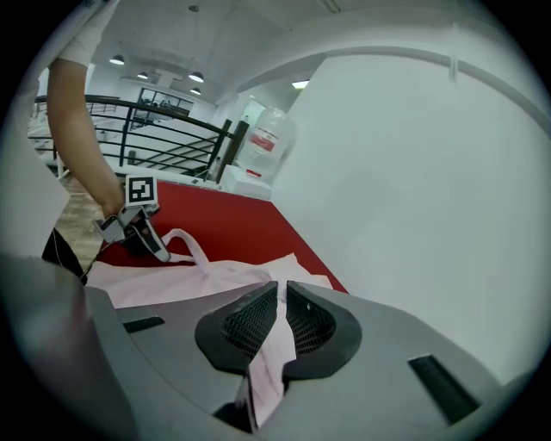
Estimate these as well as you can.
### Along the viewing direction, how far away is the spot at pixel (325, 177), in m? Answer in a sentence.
The range from the camera to the spot at pixel (325, 177) is 0.649 m.

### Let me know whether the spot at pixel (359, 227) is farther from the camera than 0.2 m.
Yep

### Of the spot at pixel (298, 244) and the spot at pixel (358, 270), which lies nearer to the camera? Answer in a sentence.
Measured from the camera, the closer of the spot at pixel (298, 244) and the spot at pixel (358, 270) is the spot at pixel (358, 270).

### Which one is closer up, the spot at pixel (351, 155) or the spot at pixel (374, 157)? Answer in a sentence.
Measured from the camera, the closer of the spot at pixel (351, 155) and the spot at pixel (374, 157) is the spot at pixel (374, 157).

